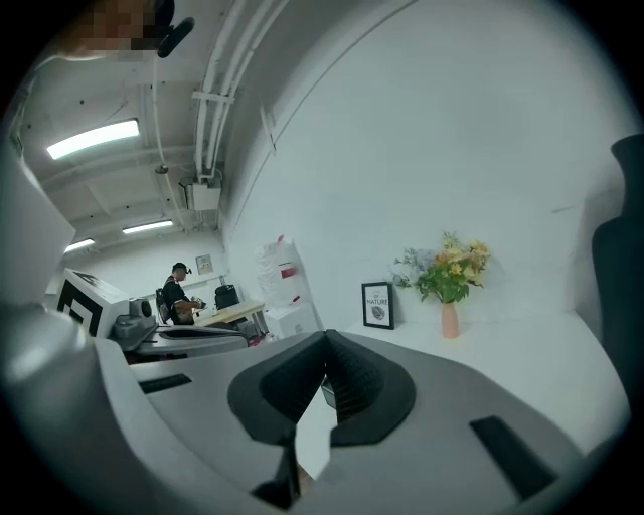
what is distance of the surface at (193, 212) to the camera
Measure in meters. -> 3.182
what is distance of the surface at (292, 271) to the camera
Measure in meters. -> 1.080
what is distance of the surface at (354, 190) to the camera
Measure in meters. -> 0.654
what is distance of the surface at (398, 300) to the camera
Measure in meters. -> 0.593
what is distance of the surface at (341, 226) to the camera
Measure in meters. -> 0.759
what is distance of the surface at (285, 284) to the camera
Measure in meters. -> 1.038
